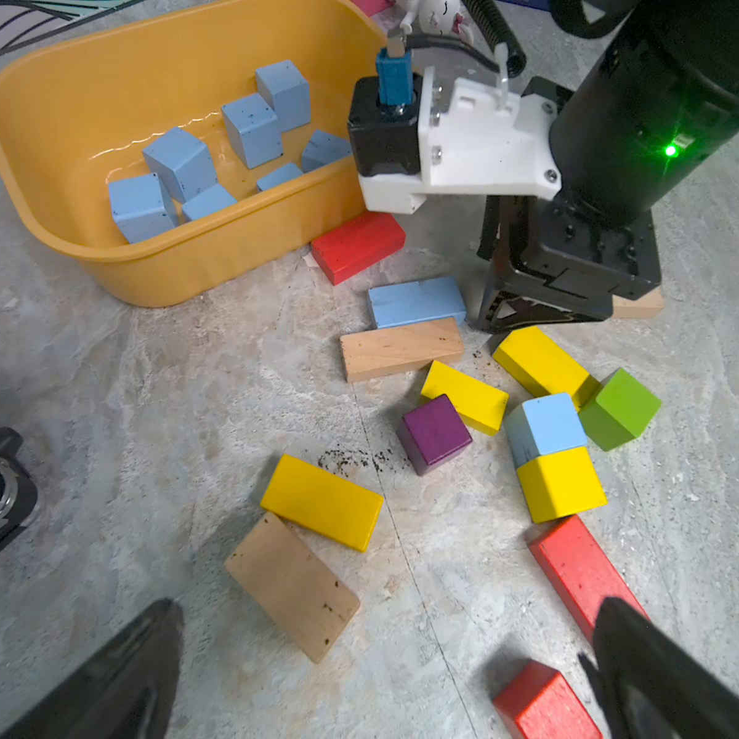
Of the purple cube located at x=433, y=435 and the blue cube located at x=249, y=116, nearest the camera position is the purple cube.
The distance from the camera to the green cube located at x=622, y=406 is 0.237 meters.
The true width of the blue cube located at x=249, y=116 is 0.037 meters.
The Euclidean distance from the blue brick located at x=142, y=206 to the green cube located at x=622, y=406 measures 0.309 meters.
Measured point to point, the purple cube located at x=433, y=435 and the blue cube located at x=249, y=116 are 0.247 meters apart.
